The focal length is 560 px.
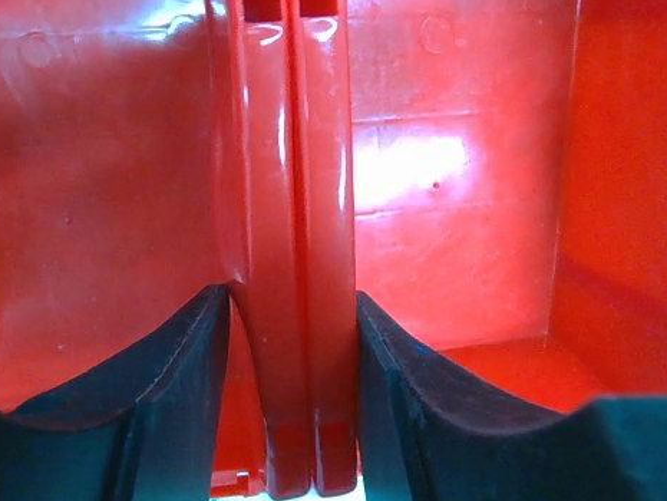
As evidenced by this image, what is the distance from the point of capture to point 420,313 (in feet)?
0.691

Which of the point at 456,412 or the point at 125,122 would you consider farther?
the point at 125,122

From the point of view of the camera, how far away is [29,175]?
0.160 meters

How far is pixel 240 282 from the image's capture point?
0.120 meters

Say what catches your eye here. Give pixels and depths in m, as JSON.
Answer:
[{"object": "double red ridge", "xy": [296, 171], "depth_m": 0.111}]

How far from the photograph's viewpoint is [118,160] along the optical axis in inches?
6.52

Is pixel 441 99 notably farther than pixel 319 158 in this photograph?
Yes

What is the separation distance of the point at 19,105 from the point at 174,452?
123mm

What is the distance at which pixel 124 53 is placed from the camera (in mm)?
156

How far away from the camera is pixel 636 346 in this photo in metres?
0.188

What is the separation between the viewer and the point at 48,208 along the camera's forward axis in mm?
165

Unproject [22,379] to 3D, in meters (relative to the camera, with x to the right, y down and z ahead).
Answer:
(-0.103, 0.043, 0.180)

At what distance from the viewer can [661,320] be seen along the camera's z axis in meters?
0.180

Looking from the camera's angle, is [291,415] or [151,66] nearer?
[291,415]

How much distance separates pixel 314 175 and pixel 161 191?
79mm

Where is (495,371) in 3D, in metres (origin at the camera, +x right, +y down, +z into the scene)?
(0.058, 0.043, 0.207)

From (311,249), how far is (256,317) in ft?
0.061

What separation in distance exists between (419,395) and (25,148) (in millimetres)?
139
